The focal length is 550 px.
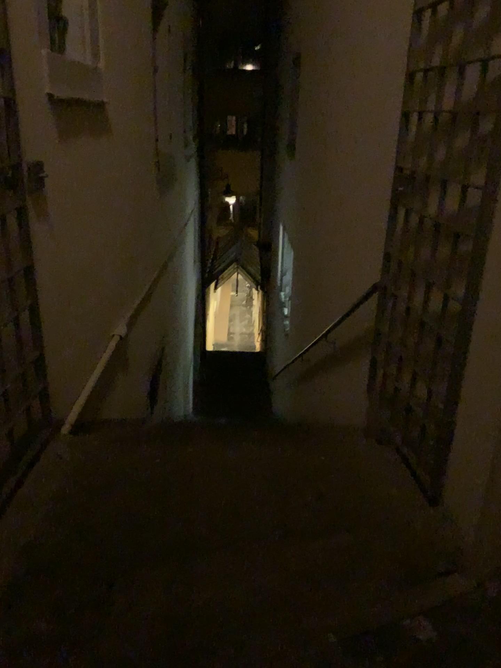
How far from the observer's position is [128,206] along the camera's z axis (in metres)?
4.04

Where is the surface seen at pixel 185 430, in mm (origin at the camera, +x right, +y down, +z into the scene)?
(-288, 466, 2488)

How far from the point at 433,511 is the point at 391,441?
1.83ft

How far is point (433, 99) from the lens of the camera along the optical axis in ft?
7.34

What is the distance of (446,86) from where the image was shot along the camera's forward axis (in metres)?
2.09

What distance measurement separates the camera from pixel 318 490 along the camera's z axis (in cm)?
214

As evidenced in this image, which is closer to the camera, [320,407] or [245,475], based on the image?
[245,475]

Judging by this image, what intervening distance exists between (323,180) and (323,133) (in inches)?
16.4

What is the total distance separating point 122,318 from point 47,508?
87.5 inches

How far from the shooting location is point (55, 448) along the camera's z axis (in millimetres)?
2326

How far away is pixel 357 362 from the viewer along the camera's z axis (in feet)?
13.4

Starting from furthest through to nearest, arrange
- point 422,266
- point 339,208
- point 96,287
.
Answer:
1. point 339,208
2. point 96,287
3. point 422,266

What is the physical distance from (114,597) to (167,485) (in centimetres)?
54

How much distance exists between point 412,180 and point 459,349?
96cm

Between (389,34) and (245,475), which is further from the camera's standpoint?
(389,34)

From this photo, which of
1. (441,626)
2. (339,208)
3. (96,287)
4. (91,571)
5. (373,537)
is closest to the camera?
(441,626)

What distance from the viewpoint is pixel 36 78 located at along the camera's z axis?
82.2 inches

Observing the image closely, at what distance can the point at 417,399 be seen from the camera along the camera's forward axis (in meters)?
2.34

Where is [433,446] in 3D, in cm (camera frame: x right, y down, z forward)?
(74, 48, 223)

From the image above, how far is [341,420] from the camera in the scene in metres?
4.13

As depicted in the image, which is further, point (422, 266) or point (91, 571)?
point (422, 266)

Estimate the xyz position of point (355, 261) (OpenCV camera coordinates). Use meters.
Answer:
(0.78, -0.49, 4.09)

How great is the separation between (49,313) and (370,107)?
2419 mm
